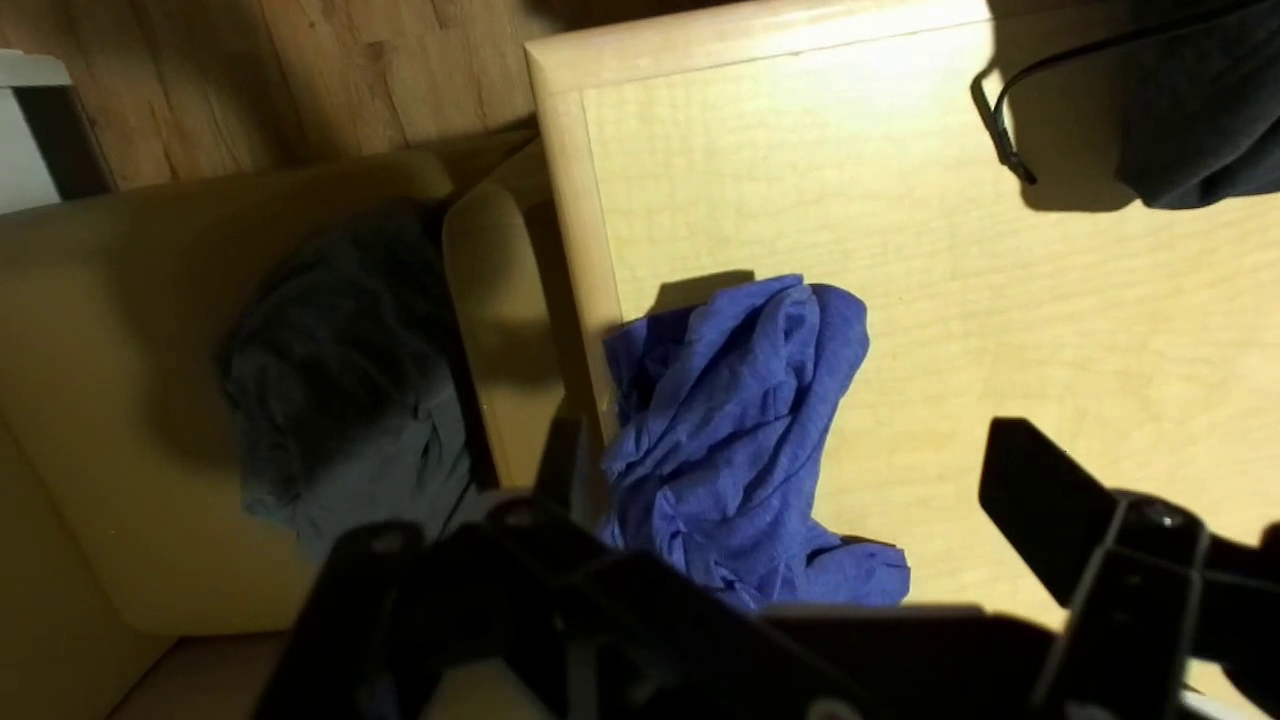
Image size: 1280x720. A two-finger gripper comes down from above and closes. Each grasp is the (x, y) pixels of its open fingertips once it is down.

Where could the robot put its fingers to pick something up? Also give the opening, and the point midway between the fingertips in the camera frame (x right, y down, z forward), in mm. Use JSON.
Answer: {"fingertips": [[985, 130], [1082, 25]], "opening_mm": 59, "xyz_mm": [182, -133, 344]}

